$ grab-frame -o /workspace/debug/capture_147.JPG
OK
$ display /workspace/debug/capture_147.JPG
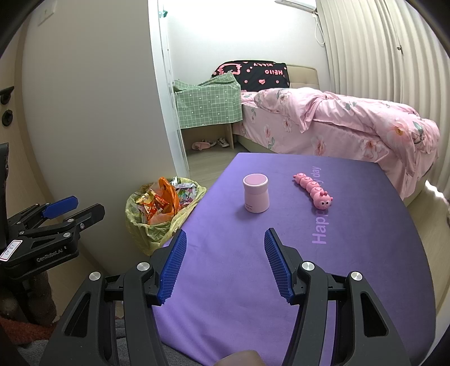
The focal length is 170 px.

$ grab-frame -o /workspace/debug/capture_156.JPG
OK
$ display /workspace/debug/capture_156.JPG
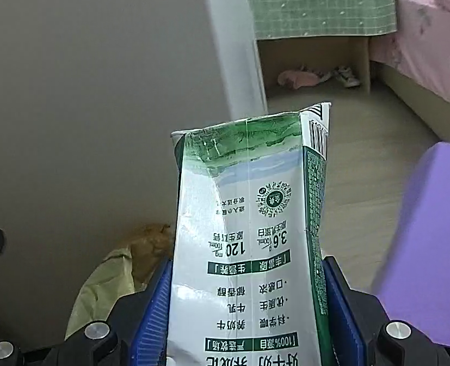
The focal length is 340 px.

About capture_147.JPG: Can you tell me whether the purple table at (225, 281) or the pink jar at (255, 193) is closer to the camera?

Of the purple table at (225, 281) and the pink jar at (255, 193), the camera is closer to the purple table.

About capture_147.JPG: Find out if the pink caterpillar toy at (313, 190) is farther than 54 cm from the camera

Nope.

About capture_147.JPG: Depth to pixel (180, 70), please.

Judging by eye, pixel (180, 70) is 176.8 cm from the camera.

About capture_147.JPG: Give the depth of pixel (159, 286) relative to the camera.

Measured from the camera, pixel (159, 286) is 6.6 cm away.

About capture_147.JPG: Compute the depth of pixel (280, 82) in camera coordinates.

The distance between the lens and pixel (280, 82) is 194.1 cm.

